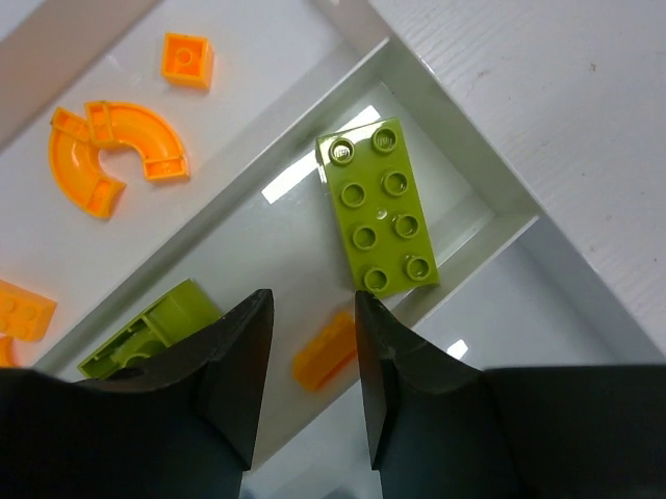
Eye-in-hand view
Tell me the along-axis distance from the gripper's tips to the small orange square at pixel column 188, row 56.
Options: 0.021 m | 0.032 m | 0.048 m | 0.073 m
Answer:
0.073 m
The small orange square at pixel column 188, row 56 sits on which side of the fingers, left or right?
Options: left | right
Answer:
left
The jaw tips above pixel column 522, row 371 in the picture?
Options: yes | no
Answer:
yes
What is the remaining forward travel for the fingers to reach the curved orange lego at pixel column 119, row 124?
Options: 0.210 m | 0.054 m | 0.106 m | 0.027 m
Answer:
0.054 m
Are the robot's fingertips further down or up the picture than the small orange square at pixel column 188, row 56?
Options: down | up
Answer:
down
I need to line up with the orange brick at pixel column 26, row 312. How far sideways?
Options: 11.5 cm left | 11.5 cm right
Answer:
11.5 cm left
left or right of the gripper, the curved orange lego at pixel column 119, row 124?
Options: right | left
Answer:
left
